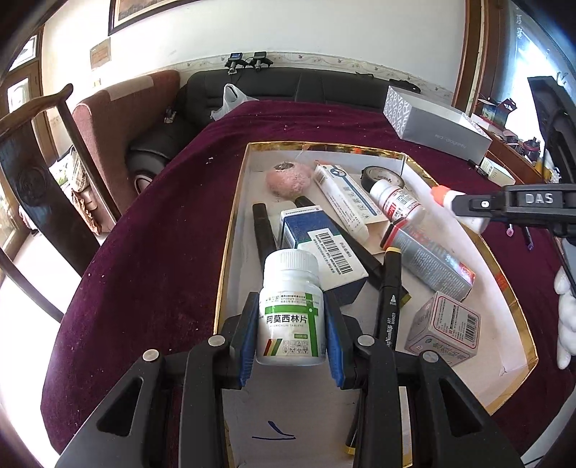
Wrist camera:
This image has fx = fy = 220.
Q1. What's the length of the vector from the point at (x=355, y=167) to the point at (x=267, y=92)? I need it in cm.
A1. About 129.4 centimeters

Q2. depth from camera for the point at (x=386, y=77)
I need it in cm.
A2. About 123.2 centimeters

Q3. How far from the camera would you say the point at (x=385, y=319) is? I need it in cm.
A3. About 12.5 centimeters

